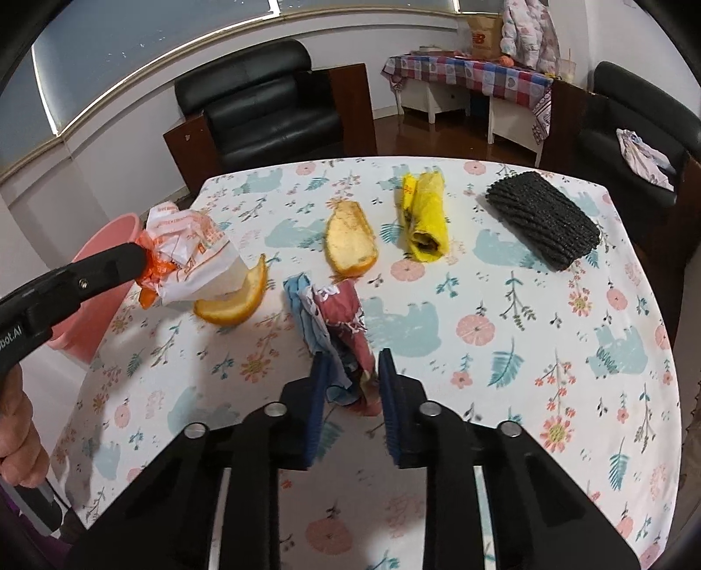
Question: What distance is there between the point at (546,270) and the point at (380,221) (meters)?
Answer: 0.139 meters

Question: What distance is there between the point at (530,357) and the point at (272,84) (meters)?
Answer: 1.658 meters

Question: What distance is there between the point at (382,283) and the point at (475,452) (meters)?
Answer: 0.129 meters

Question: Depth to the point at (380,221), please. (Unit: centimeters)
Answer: 21.9 centimeters

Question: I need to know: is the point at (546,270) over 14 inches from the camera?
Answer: no

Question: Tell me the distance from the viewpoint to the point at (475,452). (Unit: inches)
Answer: 2.5 inches

